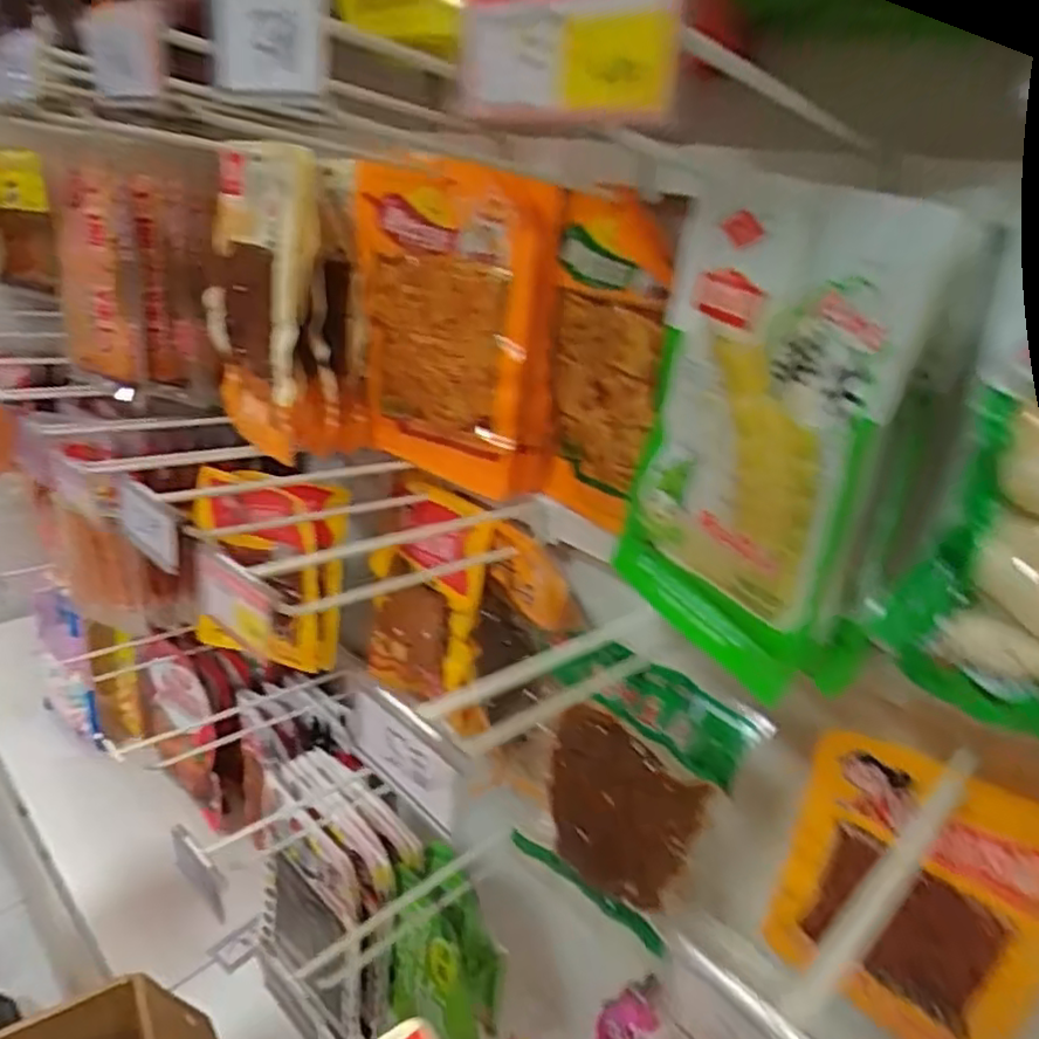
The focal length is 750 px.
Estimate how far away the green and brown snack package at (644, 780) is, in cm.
52.4
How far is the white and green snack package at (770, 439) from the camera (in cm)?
41.2
